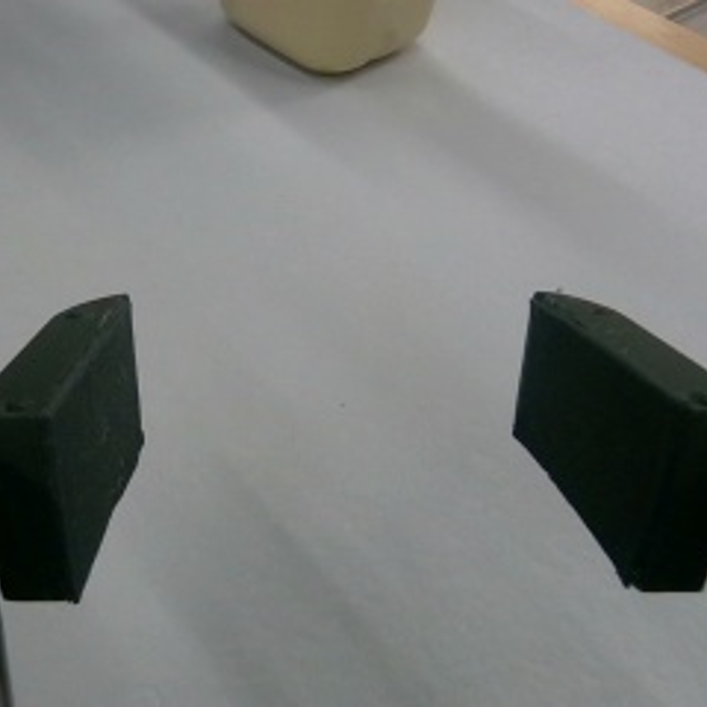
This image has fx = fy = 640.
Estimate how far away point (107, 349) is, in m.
0.091
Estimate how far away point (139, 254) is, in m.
0.211
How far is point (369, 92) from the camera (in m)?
0.288
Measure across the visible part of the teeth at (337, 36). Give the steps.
Physical size ≈ 7.8 cm
Endpoints: (251, 36), (416, 36)
Size in the image = 416 − 251 = 165 px
